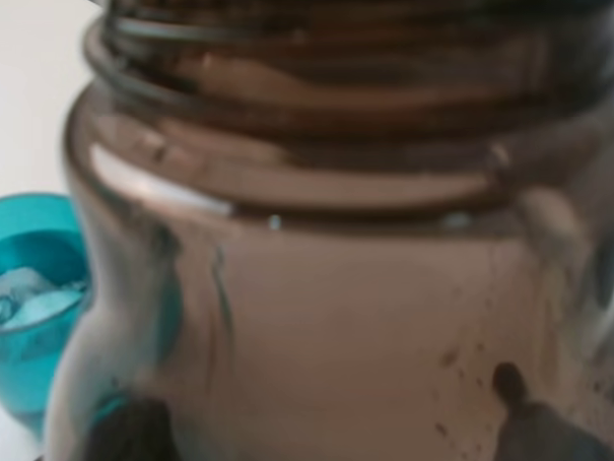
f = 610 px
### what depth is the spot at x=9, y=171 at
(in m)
About 0.397 m.

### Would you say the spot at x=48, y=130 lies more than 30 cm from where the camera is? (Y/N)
Y

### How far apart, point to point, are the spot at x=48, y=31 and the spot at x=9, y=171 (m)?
Roughly 0.167 m.

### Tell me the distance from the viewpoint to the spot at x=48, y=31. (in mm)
Around 508 mm.

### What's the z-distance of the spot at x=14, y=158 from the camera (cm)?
Around 40.6 cm.

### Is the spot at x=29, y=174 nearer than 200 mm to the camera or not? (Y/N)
N

